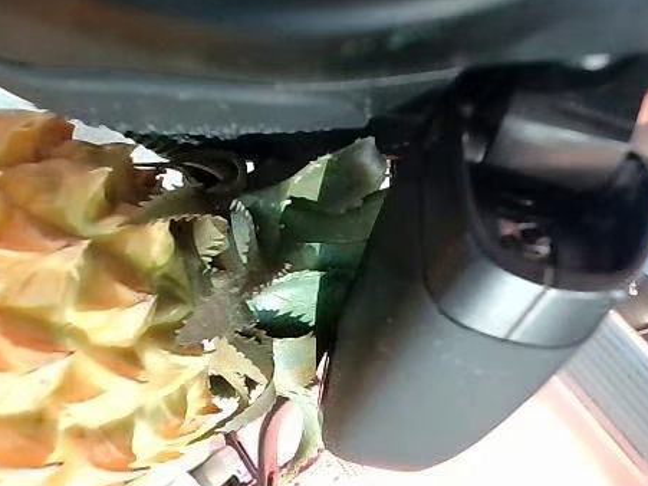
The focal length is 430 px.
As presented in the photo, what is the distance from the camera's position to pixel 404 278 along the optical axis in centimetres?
6.8

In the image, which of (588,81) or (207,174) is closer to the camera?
(588,81)

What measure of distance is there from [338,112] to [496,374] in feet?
0.150

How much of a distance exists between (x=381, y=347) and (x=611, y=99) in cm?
4.6

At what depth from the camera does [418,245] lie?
0.065 m

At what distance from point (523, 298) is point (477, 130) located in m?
0.023

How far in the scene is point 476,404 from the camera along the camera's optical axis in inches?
2.78

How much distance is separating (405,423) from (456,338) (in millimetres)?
26

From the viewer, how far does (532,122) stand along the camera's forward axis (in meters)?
0.057

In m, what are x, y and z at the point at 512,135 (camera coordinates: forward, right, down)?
(0.058, 0.024, -0.014)

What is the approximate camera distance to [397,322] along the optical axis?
6.9 centimetres

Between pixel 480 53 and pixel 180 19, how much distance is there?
0.036 m

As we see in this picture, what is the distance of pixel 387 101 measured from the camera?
6.5cm

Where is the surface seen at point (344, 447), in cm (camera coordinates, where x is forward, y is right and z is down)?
(8.8, 0.4, 4.3)

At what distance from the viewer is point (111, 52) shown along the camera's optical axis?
55mm

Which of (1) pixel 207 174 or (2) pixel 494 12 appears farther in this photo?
(1) pixel 207 174

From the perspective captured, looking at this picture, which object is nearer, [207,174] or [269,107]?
[269,107]

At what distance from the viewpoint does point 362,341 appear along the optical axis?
0.079 m

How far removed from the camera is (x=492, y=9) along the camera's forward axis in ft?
0.174

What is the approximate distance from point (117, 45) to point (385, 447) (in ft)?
0.266

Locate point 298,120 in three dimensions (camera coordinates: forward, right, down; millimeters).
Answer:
(68, -4, -18)
